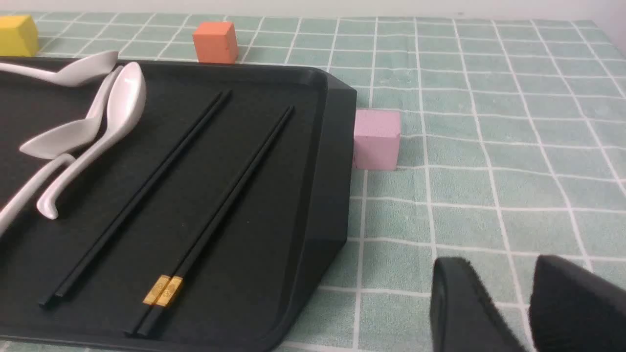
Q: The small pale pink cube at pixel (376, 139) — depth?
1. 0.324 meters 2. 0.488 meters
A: 1
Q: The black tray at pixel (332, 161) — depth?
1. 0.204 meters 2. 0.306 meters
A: 2
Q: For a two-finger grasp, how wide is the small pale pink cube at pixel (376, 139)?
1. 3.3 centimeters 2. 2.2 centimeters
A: 1
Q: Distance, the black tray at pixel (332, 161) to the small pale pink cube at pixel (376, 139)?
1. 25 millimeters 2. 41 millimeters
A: 2
